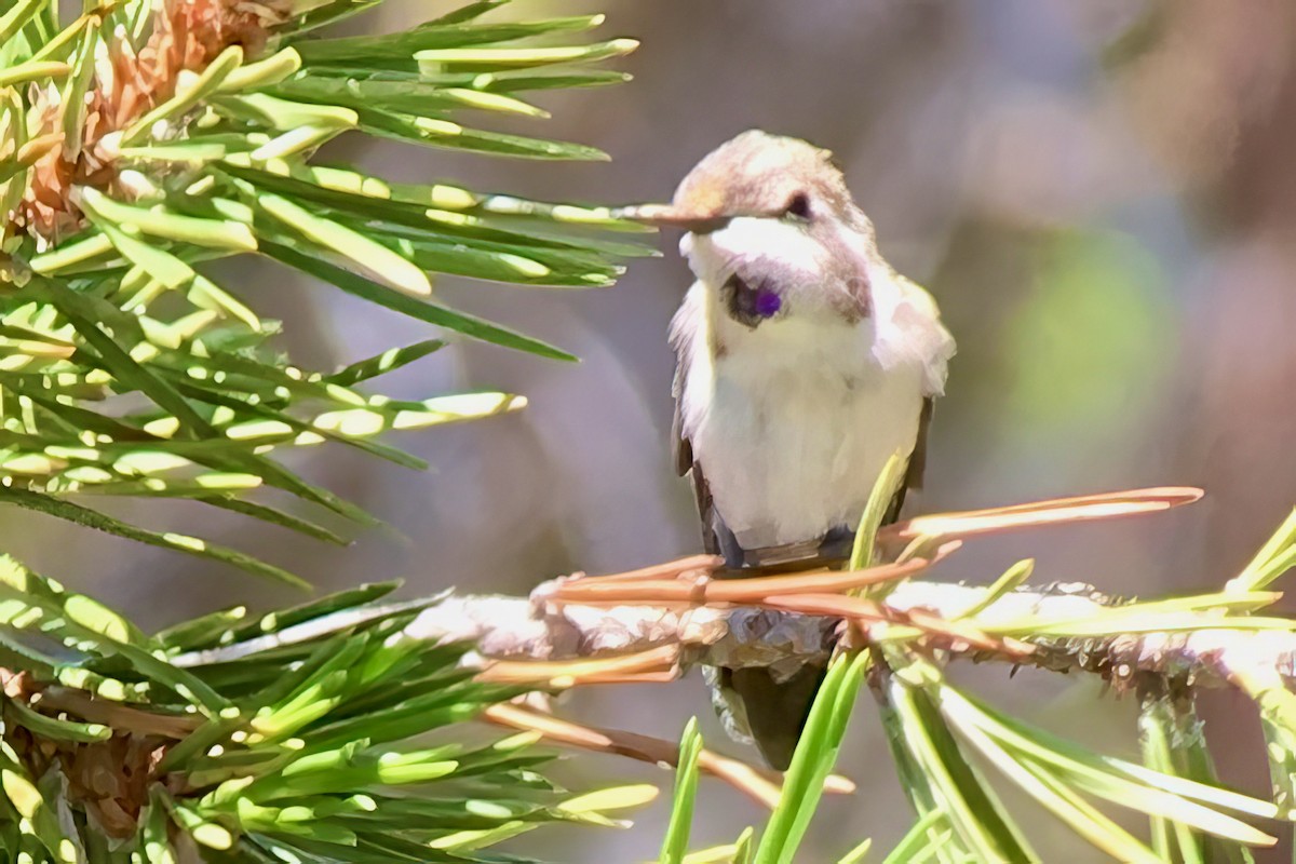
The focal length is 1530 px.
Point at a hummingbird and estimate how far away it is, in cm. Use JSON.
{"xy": [790, 383], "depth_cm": 18.6}
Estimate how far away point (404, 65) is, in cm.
10.1
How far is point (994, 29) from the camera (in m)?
0.225
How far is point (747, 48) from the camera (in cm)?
22.7
